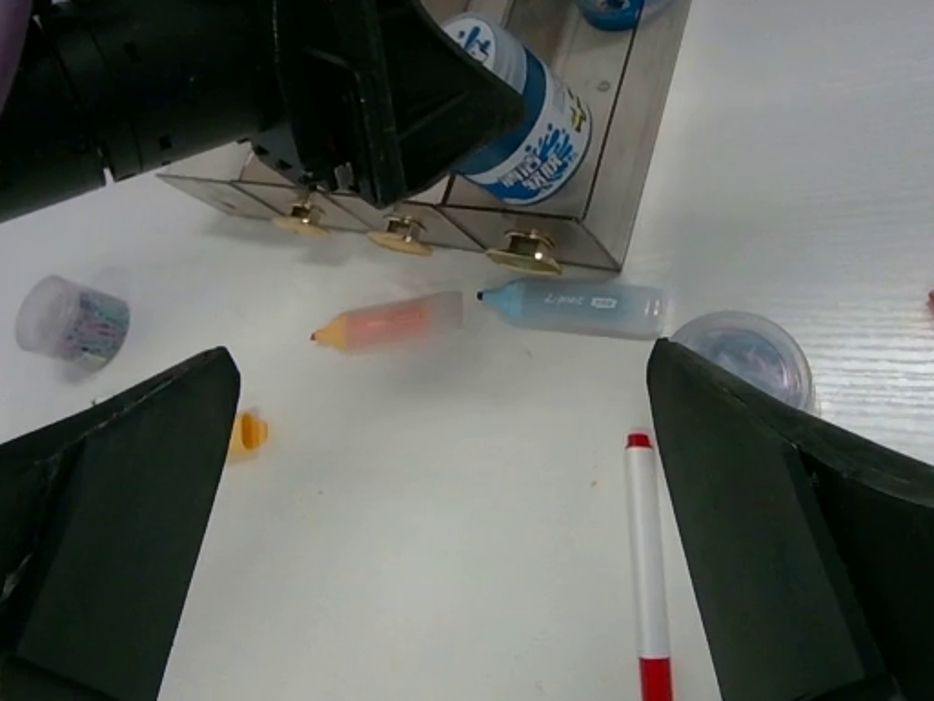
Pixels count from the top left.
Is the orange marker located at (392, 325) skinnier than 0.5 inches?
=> No.
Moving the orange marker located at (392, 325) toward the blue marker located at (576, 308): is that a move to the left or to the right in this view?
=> Right.
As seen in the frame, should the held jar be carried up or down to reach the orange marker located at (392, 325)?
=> Down.
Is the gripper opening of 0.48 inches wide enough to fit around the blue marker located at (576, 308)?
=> No.
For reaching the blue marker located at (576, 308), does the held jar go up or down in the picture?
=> Down.
